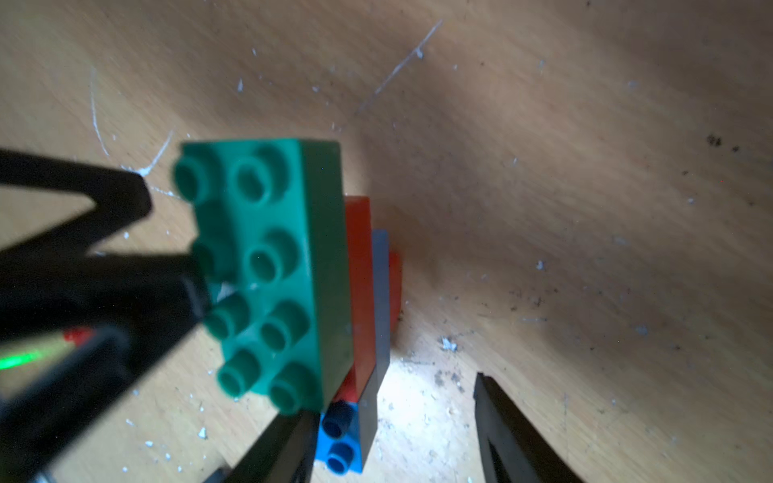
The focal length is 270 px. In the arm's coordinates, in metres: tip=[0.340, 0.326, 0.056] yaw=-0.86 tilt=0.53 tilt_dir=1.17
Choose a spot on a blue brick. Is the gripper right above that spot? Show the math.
Blue brick: at (350, 420)
Going straight down, the gripper lands at: (413, 345)
Offset right in the image ~ -0.010 m
Offset up in the image ~ -0.003 m
Image right, in the arm's axes = (cos(yaw), sin(yaw)) = (cos(-0.86), sin(-0.86)) = (0.652, -0.758)
Image up, in the arm's axes = (-sin(yaw), cos(yaw)) = (0.758, 0.652)
Move = offset right * image right + offset up * image up = -0.010 * (0.652, -0.758) + (-0.003) * (0.758, 0.652) = (-0.009, 0.006) m
Target = tip + move = (0.340, 0.326) + (-0.009, 0.006) = (0.331, 0.332) m
Distance to move = sqrt((-0.009)**2 + 0.006**2) = 0.011 m
Lined up (within 0.02 m)? 0.011 < 0.02, so yes
